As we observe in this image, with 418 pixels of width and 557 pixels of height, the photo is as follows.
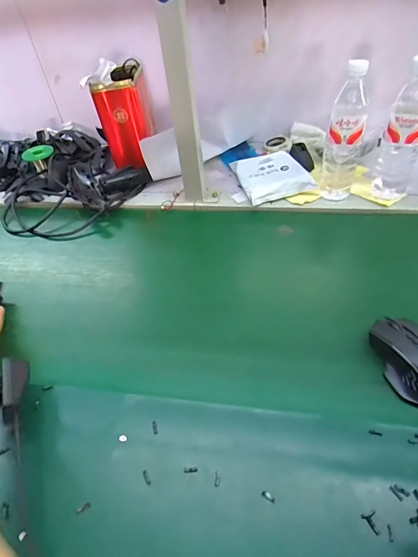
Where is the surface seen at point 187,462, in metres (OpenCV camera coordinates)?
(-0.022, 0.192, 0.362)

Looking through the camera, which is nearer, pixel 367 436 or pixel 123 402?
pixel 367 436

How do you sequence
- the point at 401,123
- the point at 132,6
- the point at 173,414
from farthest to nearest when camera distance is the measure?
1. the point at 132,6
2. the point at 401,123
3. the point at 173,414

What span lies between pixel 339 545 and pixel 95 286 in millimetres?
464

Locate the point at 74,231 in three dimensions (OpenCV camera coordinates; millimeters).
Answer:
(-269, -94, 692)

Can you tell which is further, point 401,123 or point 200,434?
point 401,123

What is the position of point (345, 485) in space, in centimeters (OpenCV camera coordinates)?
(13.3, 20.2, 33.7)

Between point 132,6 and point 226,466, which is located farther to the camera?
point 132,6

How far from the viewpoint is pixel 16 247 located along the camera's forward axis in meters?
0.658

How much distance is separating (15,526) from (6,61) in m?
0.992

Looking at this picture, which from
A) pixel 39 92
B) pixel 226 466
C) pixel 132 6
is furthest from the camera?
pixel 39 92

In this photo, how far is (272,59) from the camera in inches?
29.36

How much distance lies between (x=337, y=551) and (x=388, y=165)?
605 millimetres

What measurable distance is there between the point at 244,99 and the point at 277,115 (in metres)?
0.091

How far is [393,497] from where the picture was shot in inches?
12.82

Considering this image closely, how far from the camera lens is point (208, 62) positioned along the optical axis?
0.735 meters

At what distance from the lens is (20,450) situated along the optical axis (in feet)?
1.274

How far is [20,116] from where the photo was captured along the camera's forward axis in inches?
37.17

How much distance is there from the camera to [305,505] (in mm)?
328

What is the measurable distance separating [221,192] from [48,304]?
39.3cm

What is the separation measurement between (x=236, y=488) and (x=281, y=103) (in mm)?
780

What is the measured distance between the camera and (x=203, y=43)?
71.7 cm

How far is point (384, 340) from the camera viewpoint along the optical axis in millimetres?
420
